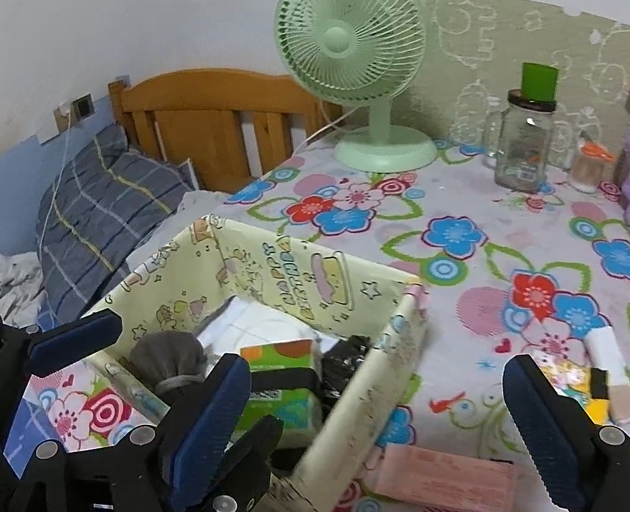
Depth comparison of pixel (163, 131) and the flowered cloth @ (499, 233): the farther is pixel (163, 131).
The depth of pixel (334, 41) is 41 centimeters.
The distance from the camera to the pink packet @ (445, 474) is 20 centimeters.
